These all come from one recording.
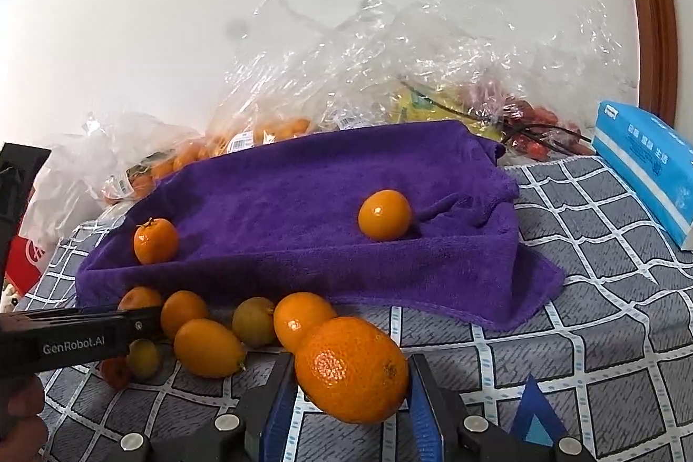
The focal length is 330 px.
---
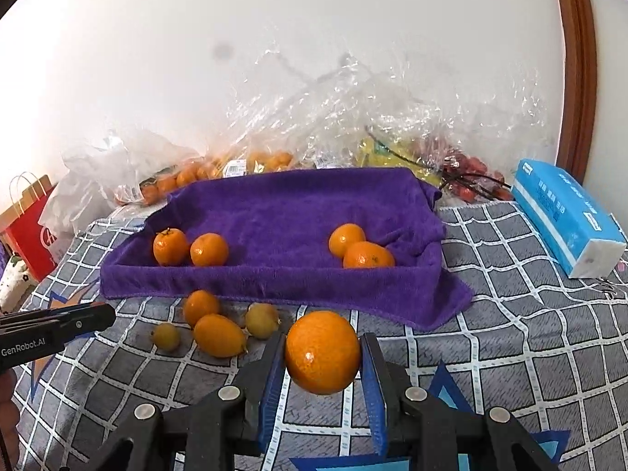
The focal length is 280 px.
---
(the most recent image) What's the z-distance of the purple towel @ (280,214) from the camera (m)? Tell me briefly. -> The camera is separated from the purple towel @ (280,214) by 0.35 meters.
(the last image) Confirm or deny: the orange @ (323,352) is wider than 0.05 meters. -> No.
